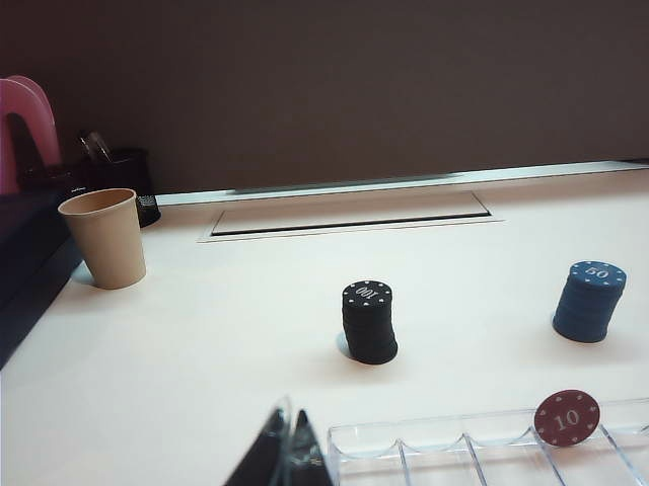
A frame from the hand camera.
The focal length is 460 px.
Q: How long is the paper cup at x=99, y=217, measured along its longest visible side?
Options: 11 centimeters | 36 centimeters | 65 centimeters | 20 centimeters
A: 11 centimeters
Q: From this photo, how wide is the chip at x=566, y=417?
Options: 15 centimeters | 4 centimeters | 8 centimeters | 31 centimeters
A: 4 centimeters
Q: From the paper cup at x=99, y=217, how far is the dark pen holder at x=127, y=171?
Options: 19 centimeters | 12 centimeters | 7 centimeters | 4 centimeters
A: 19 centimeters
